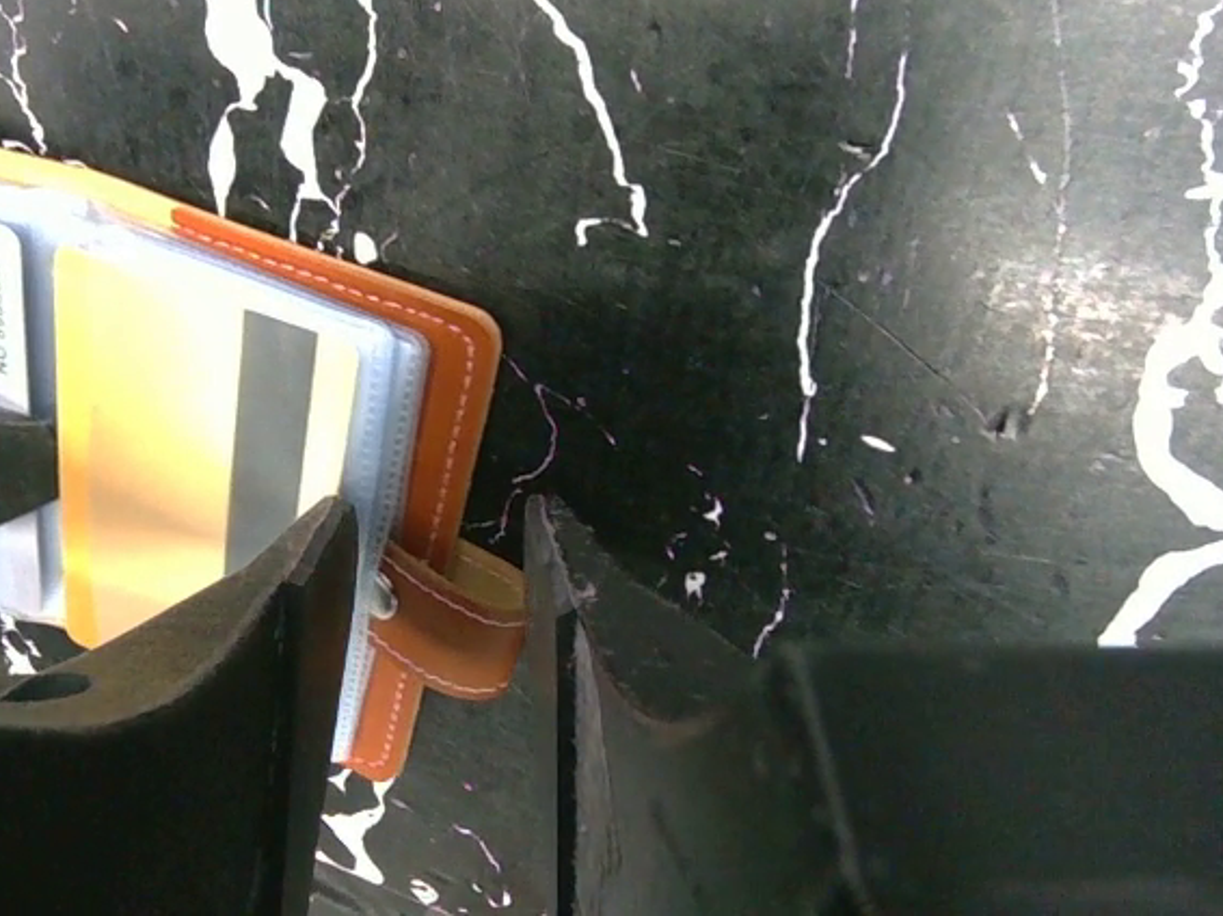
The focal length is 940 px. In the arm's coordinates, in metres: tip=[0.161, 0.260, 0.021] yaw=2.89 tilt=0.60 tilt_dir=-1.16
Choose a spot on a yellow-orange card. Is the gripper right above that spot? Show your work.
Yellow-orange card: at (204, 387)
Going straight down, the gripper lands at: (443, 507)
Gap right in the image ≈ -0.040 m
Gap up in the image ≈ 0.018 m
Image right, in the arm's axes = (cos(yaw), sin(yaw)) = (cos(2.89), sin(2.89)) = (-0.969, 0.249)
Image up, in the arm's axes = (-sin(yaw), cos(yaw)) = (-0.249, -0.969)
Move = gap right · image right + gap up · image up = -0.040 · (-0.969, 0.249) + 0.018 · (-0.249, -0.969) = (0.034, -0.027) m
New position = tip + move = (0.161, 0.260) + (0.034, -0.027) = (0.195, 0.233) m
Distance to move = √(0.034² + (-0.027)²) = 0.043 m
Lined up (within 0.02 m)? 0.043 ≥ 0.02, so no
